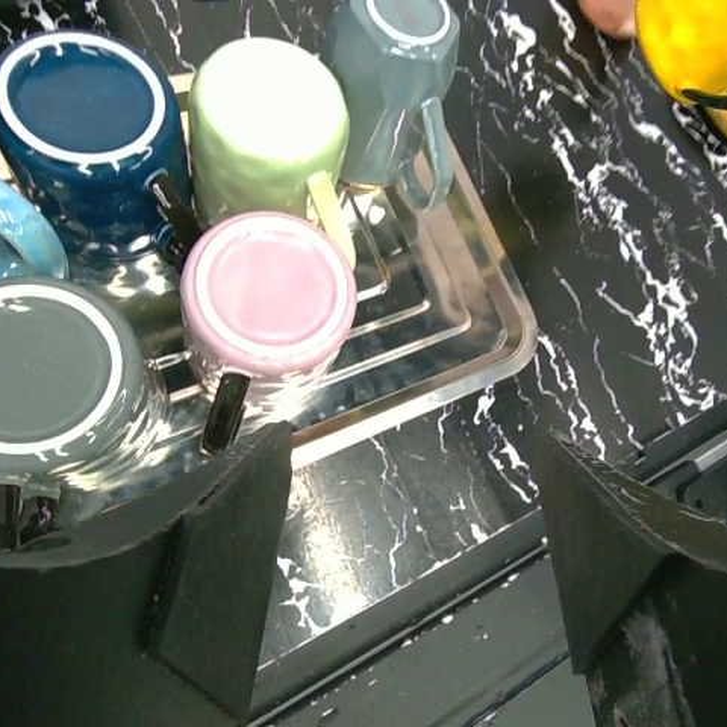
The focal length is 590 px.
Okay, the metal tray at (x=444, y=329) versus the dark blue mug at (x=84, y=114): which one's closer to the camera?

dark blue mug

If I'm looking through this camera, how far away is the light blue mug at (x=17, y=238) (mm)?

246

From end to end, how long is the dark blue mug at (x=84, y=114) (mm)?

112

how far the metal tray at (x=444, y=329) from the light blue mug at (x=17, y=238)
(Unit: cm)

24.2

